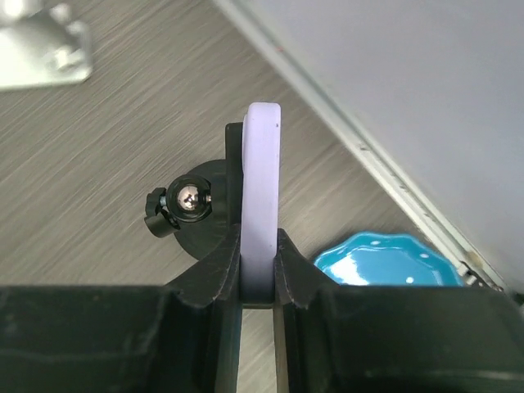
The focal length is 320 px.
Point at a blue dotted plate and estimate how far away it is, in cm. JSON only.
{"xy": [370, 258], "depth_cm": 34.1}
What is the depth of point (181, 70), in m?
0.365
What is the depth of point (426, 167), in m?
0.367
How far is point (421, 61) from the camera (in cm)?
26.8
